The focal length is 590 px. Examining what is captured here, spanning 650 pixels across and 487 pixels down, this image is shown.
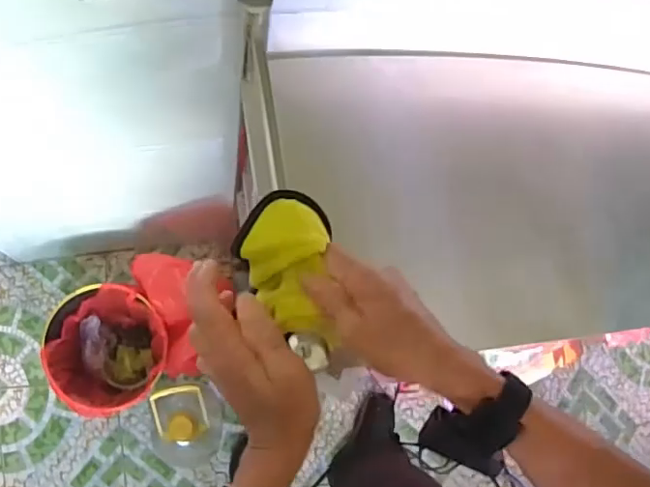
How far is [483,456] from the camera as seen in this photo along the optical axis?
423 mm

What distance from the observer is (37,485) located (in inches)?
47.19

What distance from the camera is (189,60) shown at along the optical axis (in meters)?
0.619

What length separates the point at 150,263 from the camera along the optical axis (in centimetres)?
107.3

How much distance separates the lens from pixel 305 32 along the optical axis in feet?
1.995

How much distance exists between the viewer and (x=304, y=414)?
0.410m

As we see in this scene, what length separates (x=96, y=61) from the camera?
58.0 cm

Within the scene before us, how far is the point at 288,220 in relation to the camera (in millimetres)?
469

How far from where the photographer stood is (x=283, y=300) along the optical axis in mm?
467
